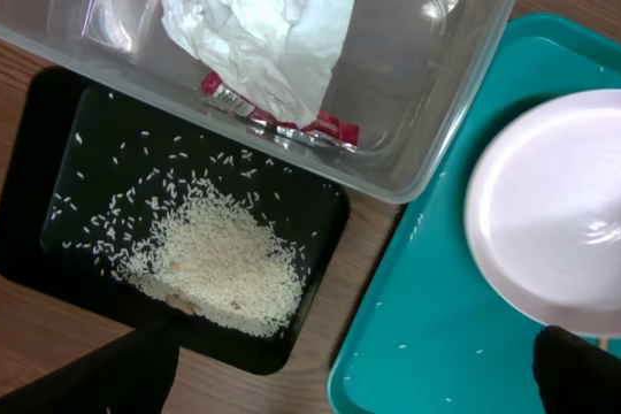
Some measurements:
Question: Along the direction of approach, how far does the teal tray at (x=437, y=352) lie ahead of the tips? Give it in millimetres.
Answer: 194 millimetres along the approach axis.

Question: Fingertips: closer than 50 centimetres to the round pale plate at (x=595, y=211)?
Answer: yes

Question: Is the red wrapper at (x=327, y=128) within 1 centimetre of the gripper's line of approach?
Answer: no

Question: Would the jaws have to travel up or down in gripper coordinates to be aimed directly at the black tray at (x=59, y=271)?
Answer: To aim directly at the black tray at (x=59, y=271), the end effector must shift, in its own frame, down.

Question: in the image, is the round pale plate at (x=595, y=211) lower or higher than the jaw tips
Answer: In the image, the round pale plate at (x=595, y=211) appears higher than the jaw tips.

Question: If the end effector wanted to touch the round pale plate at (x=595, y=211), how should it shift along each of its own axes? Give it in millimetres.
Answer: It's 214 millimetres right, 77 millimetres down and 229 millimetres forward.

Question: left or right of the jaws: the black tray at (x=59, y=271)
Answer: That's left.

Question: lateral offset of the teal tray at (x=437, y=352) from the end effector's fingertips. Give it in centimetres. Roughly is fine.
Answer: 8 centimetres right, more or less.

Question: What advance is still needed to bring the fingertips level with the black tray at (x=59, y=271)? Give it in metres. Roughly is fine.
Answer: Something like 0.21 metres.

